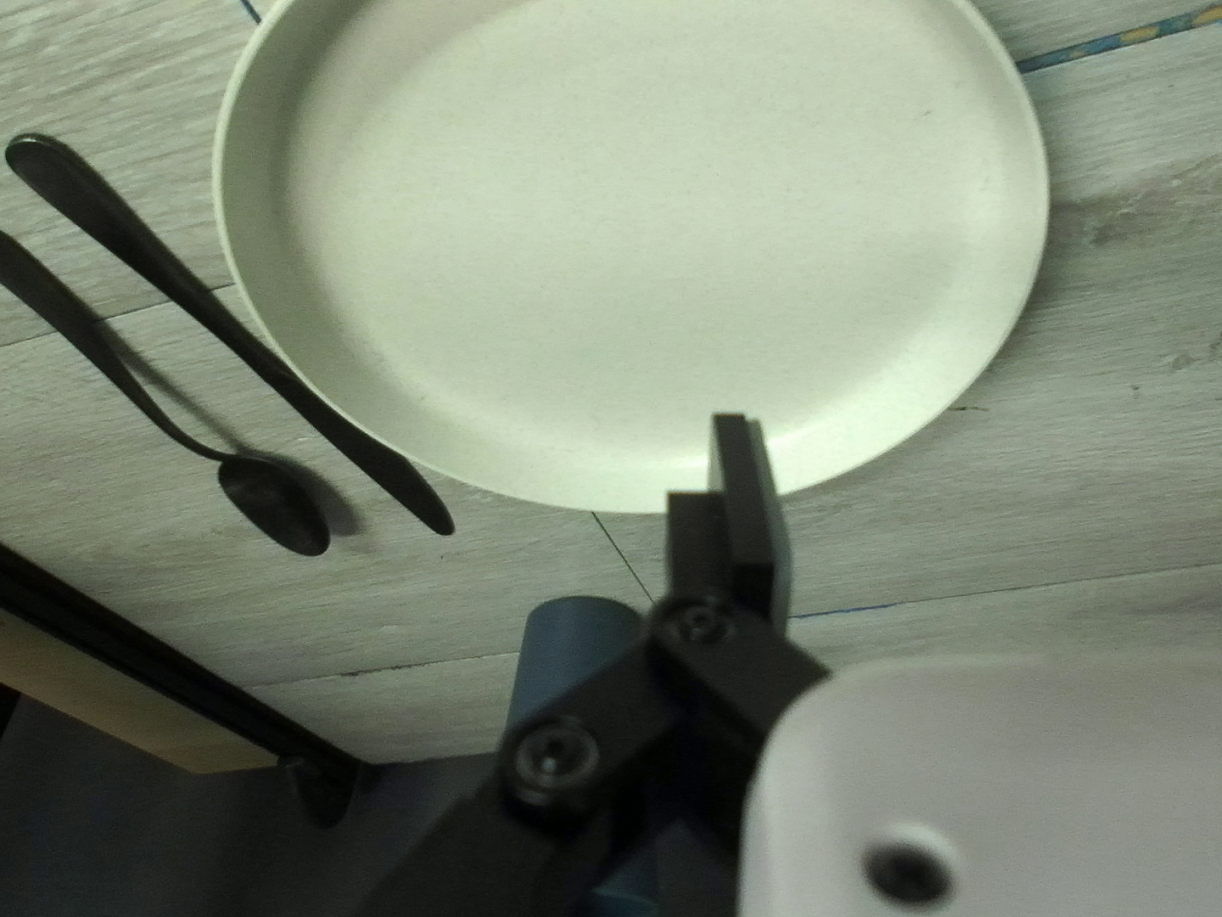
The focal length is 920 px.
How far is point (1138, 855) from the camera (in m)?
0.065
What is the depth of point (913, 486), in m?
0.418
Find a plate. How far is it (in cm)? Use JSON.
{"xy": [637, 221], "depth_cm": 29.8}
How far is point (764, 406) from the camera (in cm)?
36.7
